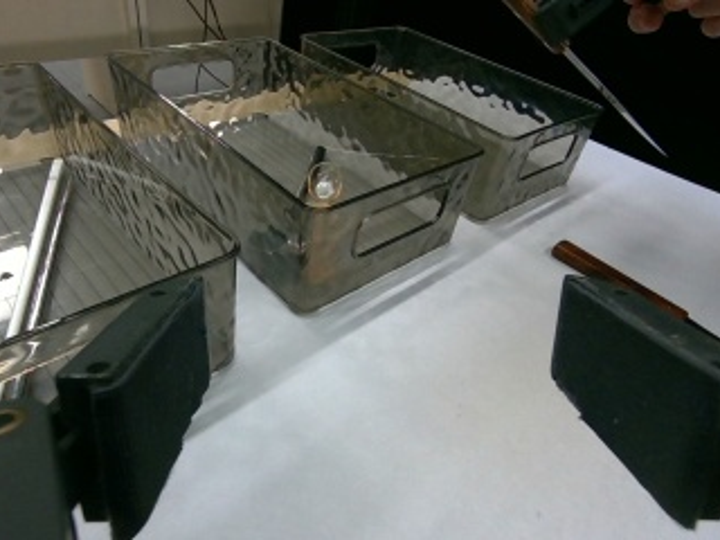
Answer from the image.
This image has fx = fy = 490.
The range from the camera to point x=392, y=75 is 23.9 inches.
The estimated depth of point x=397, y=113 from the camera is 14.7 inches.
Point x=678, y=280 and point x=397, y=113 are 10.0 inches apart.
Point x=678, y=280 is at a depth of 15.2 inches.
